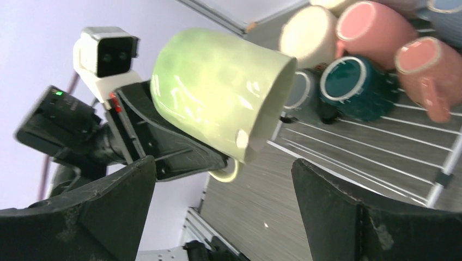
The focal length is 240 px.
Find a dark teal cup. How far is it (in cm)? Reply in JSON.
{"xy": [358, 87], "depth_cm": 32.7}
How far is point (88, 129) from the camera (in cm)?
27.0
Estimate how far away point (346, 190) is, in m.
0.091
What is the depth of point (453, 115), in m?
0.336
